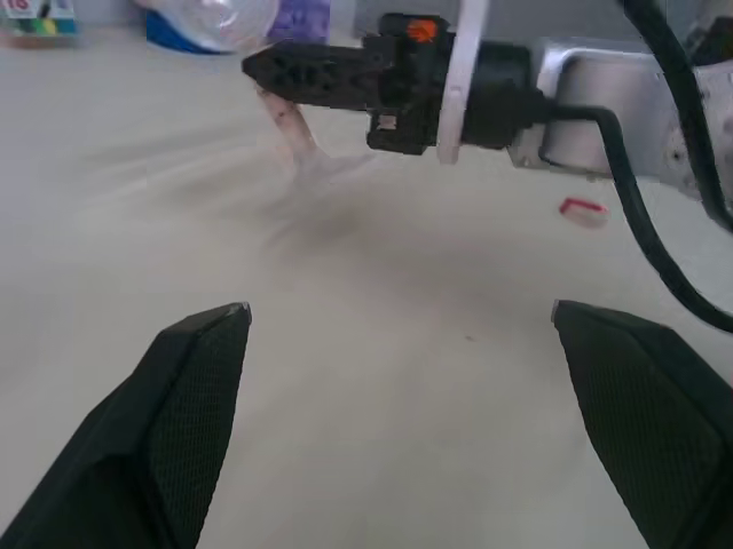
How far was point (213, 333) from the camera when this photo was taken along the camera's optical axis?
0.081 metres

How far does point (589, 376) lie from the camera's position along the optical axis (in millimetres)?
88

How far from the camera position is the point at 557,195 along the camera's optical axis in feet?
1.484

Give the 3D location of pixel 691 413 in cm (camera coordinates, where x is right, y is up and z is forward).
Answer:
(4.4, -1.9, 6.1)

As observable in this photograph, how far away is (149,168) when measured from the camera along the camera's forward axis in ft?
1.111

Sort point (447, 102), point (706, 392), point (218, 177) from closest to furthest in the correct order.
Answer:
point (706, 392)
point (447, 102)
point (218, 177)

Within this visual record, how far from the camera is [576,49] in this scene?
190 millimetres

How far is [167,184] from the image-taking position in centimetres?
32.8

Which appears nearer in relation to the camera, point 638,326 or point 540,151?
point 638,326

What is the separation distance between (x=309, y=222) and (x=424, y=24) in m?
0.160

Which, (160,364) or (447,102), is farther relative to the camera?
(447,102)

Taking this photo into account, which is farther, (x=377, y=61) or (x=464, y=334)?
(x=464, y=334)

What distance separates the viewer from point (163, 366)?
6.8 centimetres

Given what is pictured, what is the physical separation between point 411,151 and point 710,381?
0.597 ft

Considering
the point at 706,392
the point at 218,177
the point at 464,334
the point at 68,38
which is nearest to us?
the point at 706,392

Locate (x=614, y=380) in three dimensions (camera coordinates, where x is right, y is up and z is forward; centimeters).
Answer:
(4.4, -1.8, 7.9)

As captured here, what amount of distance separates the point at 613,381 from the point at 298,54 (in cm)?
19.9

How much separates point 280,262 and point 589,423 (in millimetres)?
221

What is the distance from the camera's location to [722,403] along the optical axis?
60 mm

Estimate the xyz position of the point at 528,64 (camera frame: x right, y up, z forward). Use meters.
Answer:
(0.072, 0.094, 0.198)

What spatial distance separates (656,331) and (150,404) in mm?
80

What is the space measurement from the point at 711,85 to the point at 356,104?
0.478 feet

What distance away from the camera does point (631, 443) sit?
0.240 ft
